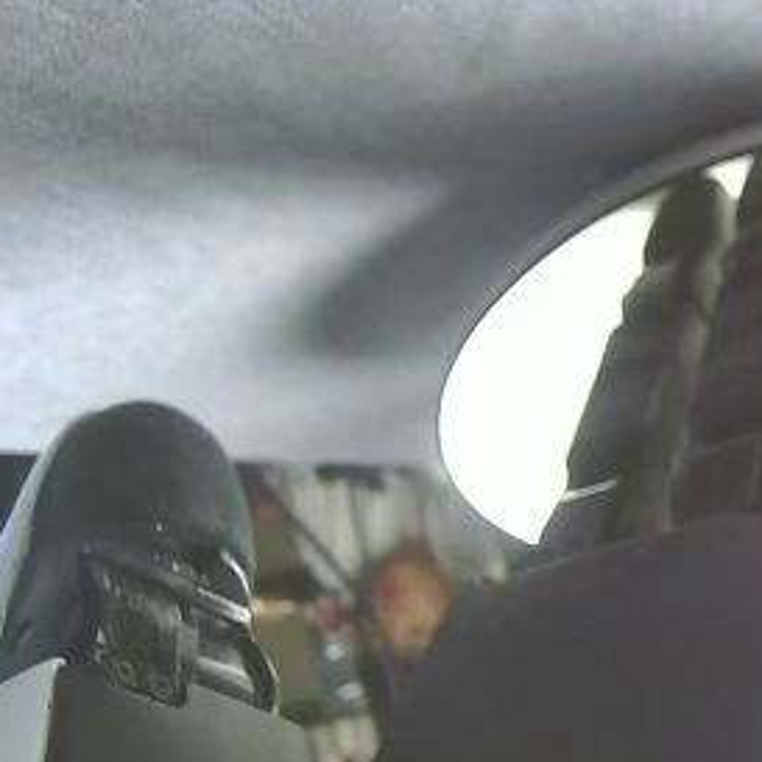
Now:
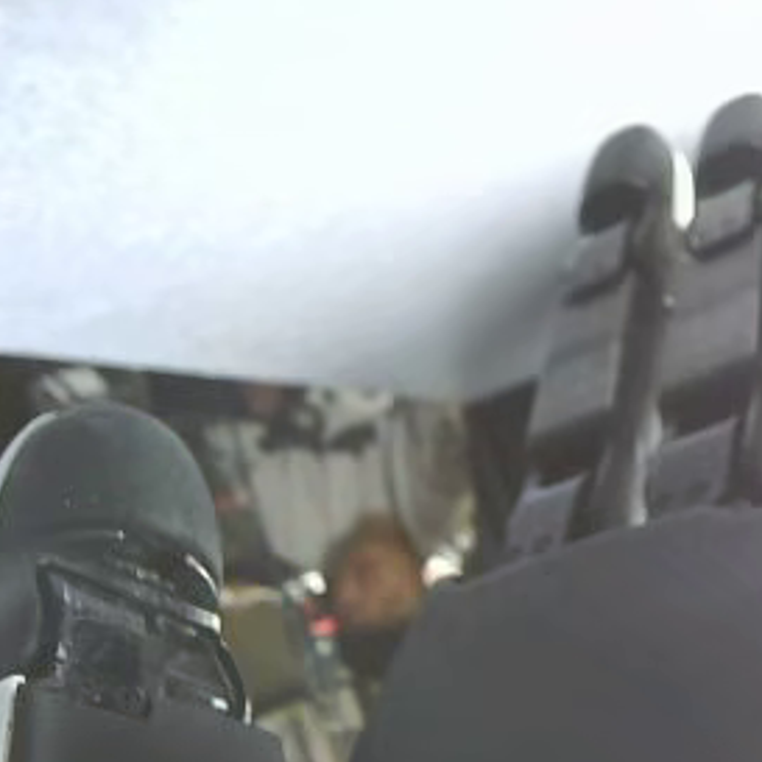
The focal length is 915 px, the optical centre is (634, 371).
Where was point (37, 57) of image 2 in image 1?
[267, 238]
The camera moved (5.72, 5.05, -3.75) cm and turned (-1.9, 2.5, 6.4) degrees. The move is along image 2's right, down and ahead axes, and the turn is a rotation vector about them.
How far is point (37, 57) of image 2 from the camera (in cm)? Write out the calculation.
Match in image 1: (267, 238)
Lens distortion: small
Without the rotation = (267, 238) rotated by (1.9, -2.5, -6.4) degrees = (203, 249)
Disparity in y = 249 - 57 = 192 px
Pixels from centre = 249 - 371 = -122 px
Depth = (focal length * move down - pixels from centre * move ahead) / disparity = (915 * 5.05 - (-122) * (-3.75)) / 192 = (4620.75 - 457.5) / 192 = 4163.25 / 192 = 21.7 cm
